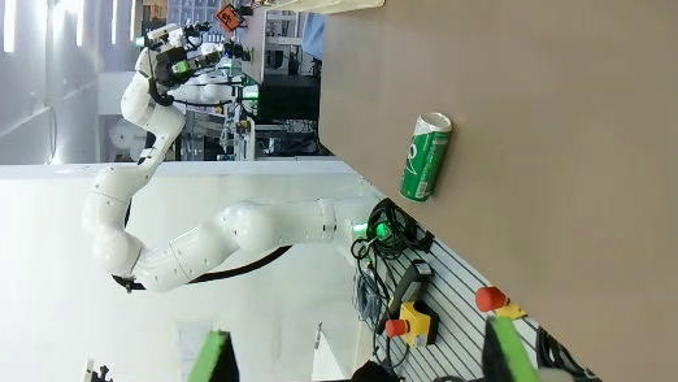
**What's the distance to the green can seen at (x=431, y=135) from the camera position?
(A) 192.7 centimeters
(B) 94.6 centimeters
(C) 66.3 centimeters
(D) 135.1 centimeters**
C

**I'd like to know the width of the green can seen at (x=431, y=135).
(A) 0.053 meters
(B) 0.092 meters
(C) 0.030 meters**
A

